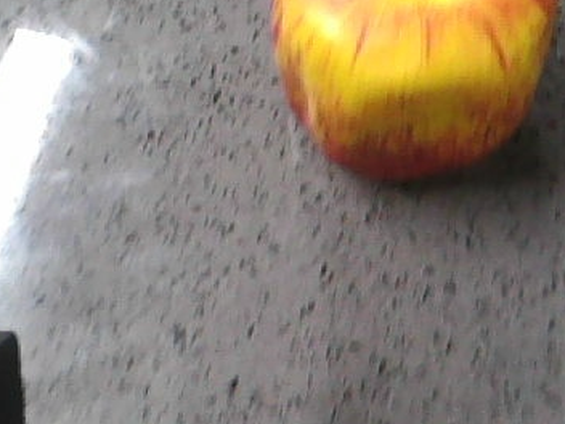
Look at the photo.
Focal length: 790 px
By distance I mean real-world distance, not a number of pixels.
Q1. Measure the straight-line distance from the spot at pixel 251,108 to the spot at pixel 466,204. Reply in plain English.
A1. The vector from the spot at pixel 251,108 to the spot at pixel 466,204 has a length of 6.6 centimeters.

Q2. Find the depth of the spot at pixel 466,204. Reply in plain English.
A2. From where the picture was taken, the spot at pixel 466,204 is about 21.5 centimeters away.

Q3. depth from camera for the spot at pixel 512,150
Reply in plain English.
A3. Measured from the camera, the spot at pixel 512,150 is 21.8 centimeters away.

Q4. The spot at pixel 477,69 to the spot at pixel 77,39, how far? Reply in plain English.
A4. Straight-line distance, the spot at pixel 477,69 to the spot at pixel 77,39: 12.5 centimeters.

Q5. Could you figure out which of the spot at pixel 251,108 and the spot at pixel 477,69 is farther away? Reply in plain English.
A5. Comparing the spot at pixel 477,69 and the spot at pixel 251,108, the more distant object is the spot at pixel 251,108.

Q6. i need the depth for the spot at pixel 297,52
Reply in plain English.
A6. The spot at pixel 297,52 sits 17.0 centimeters from the camera.

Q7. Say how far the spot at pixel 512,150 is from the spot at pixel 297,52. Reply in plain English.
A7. The 3D distance between the spot at pixel 512,150 and the spot at pixel 297,52 comes to 8.0 centimeters.

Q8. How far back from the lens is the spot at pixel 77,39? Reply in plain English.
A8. In this image, the depth of the spot at pixel 77,39 is roughly 23.5 centimeters.

